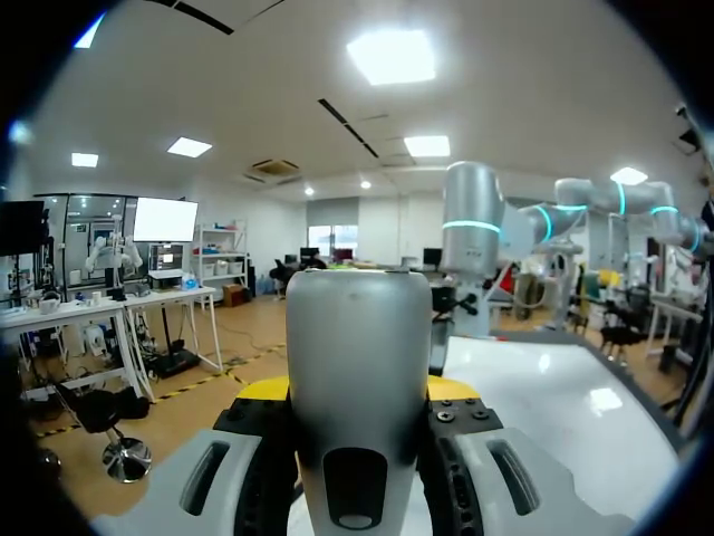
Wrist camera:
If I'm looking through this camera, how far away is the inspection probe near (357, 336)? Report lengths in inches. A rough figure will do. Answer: 3 in
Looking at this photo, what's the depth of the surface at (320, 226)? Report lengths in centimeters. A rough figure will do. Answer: 573 cm
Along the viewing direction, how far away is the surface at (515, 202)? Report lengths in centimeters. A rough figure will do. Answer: 414 cm
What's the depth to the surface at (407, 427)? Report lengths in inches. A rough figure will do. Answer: 3 in
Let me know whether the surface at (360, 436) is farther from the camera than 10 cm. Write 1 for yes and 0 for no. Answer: 0
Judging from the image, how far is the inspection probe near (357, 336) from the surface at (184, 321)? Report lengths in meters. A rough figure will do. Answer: 3.91 m
